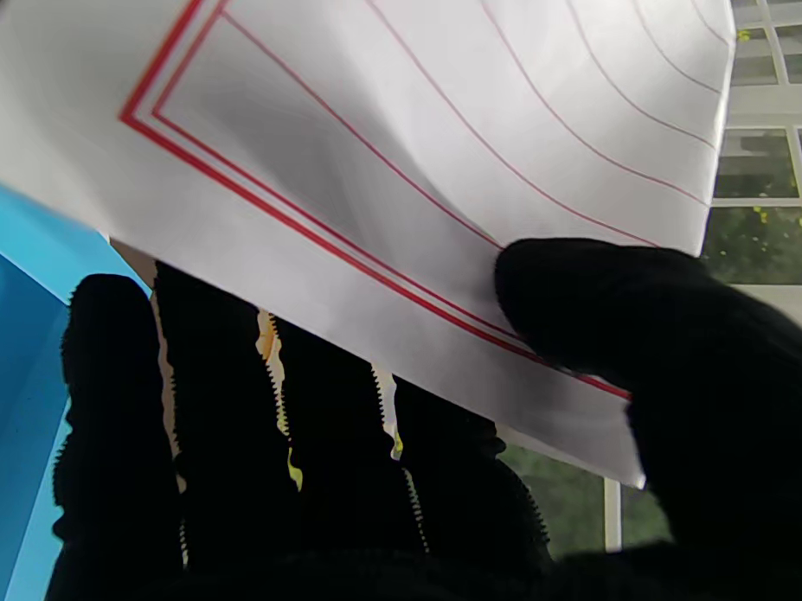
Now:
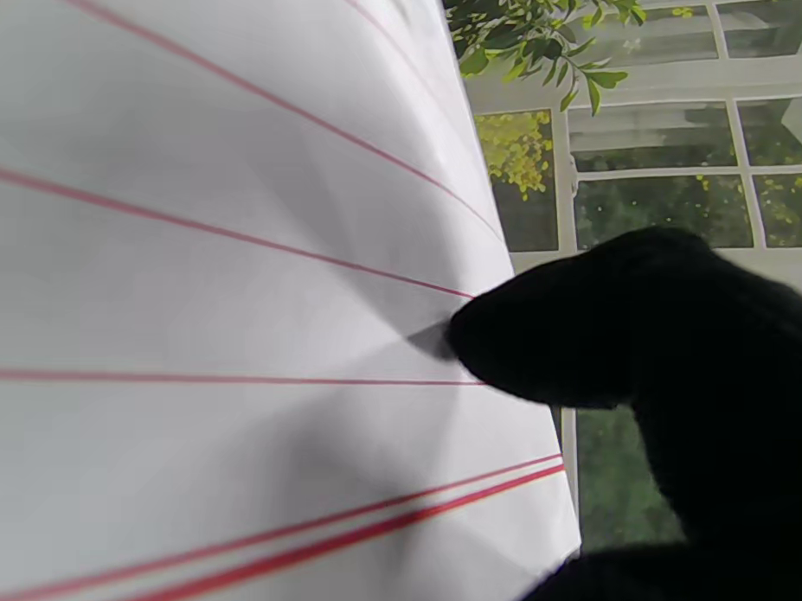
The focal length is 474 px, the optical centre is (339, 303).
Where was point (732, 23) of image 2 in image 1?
[793, 47]
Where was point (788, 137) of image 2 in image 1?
out of view
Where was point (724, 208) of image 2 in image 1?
[784, 243]
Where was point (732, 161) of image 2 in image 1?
[793, 192]
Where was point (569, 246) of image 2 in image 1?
hidden
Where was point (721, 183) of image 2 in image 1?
[781, 216]
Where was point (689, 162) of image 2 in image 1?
[745, 192]
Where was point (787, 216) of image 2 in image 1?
out of view
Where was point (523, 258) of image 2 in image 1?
hidden
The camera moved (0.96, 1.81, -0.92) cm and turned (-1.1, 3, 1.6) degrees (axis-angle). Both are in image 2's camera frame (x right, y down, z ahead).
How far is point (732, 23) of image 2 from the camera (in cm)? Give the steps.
In image 1: (793, 47)
Lens distortion: too large to triangulate
Depth by eye ≈ 53.9 cm
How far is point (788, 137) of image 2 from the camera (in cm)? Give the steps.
In image 1: out of view, so can't triangulate
Depth by eye ≈ 49.8 cm
